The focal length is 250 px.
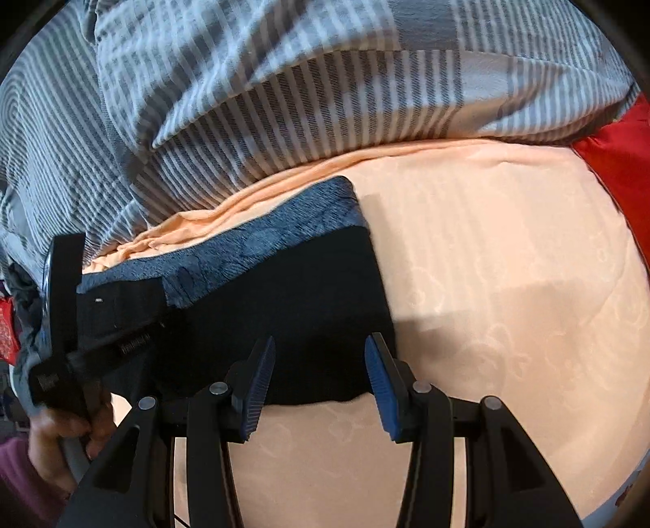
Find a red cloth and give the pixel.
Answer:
(618, 163)

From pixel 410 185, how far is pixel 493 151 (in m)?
0.107

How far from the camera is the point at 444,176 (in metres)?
0.232

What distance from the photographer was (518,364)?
161 mm

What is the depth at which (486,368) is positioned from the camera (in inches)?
6.76

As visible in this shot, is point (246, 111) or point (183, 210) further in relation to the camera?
point (183, 210)

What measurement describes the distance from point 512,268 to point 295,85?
0.254m

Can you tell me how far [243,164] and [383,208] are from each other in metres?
0.153

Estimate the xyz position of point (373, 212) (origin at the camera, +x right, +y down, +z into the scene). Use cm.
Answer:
(5.3, -6.6, 24.6)

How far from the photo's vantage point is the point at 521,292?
7.07 inches

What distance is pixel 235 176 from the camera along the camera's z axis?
0.247 m

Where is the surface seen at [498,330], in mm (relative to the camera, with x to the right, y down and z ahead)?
(157, 47, 178)

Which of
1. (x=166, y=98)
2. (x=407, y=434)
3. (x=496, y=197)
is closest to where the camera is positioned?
(x=407, y=434)

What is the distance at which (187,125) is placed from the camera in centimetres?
17.9

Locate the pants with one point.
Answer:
(309, 309)

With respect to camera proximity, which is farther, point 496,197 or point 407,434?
point 496,197

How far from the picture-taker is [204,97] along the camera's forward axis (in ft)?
0.495

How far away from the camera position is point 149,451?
45 mm

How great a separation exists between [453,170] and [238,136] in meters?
0.227
